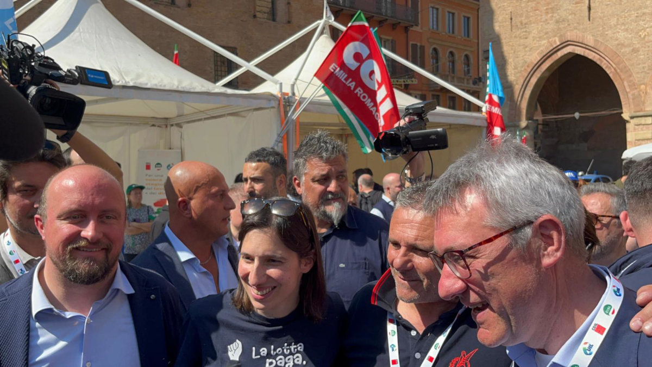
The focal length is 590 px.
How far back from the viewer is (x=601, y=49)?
19.8 metres

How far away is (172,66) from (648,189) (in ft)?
21.7

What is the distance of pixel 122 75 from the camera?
7066 millimetres

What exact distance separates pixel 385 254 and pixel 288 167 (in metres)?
4.59

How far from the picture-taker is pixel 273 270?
238cm

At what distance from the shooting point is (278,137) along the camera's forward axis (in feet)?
25.5

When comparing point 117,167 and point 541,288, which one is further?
point 117,167

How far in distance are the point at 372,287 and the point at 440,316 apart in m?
0.35

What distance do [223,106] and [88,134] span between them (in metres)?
2.32

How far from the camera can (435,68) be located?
41.1 metres

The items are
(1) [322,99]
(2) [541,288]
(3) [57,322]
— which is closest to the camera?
(2) [541,288]

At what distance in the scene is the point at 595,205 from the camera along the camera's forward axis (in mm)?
3857

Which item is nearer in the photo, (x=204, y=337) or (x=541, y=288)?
(x=541, y=288)

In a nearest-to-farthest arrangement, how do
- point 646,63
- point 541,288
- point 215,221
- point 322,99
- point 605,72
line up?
point 541,288
point 215,221
point 322,99
point 646,63
point 605,72

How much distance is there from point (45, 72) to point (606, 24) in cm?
2036

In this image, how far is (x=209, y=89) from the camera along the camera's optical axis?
761cm

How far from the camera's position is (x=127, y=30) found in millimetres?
8609

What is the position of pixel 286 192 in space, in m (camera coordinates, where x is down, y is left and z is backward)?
(0.07, 0.33, -4.97)

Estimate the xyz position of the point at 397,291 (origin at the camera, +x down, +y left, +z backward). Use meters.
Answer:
(0.41, -0.28, -2.28)

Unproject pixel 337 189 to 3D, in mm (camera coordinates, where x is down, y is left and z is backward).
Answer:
(39, -76, -3840)

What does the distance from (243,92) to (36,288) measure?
566 centimetres

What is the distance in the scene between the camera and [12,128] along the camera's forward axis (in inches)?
30.4
